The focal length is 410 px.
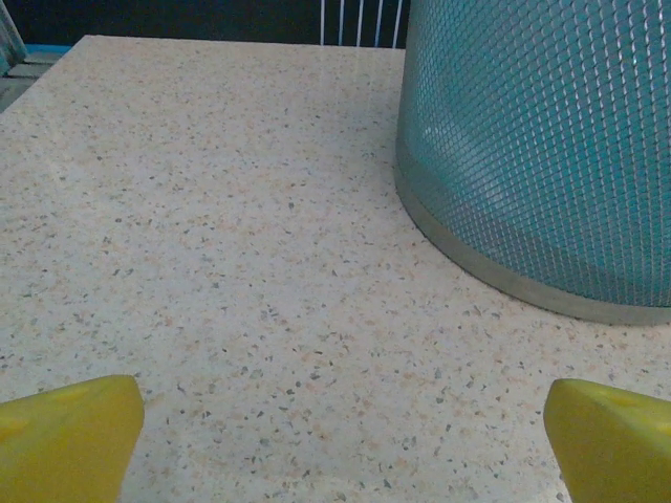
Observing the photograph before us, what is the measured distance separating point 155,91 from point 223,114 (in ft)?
0.232

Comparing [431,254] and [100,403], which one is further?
[431,254]

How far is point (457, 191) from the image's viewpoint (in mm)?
194

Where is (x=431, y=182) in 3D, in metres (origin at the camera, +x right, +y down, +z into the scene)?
(0.050, -0.035, 0.211)

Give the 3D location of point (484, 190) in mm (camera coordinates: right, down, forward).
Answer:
(66, -27, 181)

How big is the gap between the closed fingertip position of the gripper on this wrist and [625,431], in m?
0.054

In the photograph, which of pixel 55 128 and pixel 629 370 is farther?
pixel 55 128

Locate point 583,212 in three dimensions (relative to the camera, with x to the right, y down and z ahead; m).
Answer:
(0.097, -0.015, 0.159)

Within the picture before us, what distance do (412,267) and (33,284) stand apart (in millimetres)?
192

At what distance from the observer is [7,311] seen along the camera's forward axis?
18.9 cm

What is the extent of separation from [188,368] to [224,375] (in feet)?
0.054

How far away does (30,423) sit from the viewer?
0.069 meters

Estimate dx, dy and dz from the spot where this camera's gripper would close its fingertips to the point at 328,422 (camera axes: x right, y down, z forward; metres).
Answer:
(-0.004, 0.034, 0.069)

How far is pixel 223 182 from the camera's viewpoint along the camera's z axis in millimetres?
259

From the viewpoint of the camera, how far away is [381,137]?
302mm

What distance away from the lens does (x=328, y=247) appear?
0.225 meters

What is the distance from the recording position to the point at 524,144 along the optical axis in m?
0.156

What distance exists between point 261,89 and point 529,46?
25.4 cm

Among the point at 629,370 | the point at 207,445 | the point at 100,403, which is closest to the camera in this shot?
the point at 100,403

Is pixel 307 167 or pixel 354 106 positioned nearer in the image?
pixel 307 167

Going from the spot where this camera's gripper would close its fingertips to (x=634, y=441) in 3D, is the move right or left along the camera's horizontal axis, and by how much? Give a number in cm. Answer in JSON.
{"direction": "right", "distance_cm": 4.7}

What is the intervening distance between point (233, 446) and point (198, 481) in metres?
0.016

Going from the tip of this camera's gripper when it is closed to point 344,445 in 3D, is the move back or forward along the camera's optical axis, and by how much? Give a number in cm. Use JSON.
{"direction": "forward", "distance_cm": 6.3}

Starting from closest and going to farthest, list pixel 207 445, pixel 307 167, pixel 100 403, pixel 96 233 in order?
pixel 100 403
pixel 207 445
pixel 96 233
pixel 307 167

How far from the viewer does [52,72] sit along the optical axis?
1.144ft

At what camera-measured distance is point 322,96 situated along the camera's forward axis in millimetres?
340

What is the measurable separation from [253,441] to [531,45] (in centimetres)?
17.3
